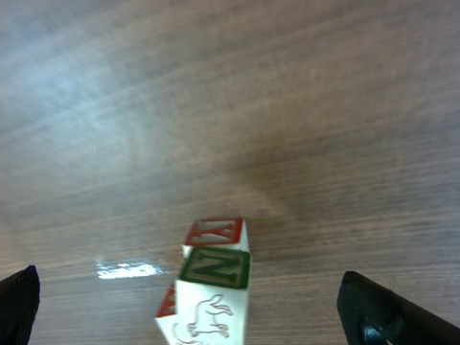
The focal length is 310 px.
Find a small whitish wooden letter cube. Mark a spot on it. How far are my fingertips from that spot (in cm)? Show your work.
Where the fingertips would meet: at (188, 285), depth ≈ 9.5 cm
Small whitish wooden letter cube: at (214, 277), depth ≈ 13.5 cm
Forward = object depth − fingertip depth = 13.5 − 9.5 = 4.0 cm
Right of the fingertips ≈ 1.1 cm
Down from the fingertips ≈ 1.1 cm
Straight-line distance = √(forward² + right² + down²) = √(4.0² + 1.1² + 1.1²) = 4.3 cm
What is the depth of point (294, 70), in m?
0.15
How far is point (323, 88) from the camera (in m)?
0.15
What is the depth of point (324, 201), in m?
0.17
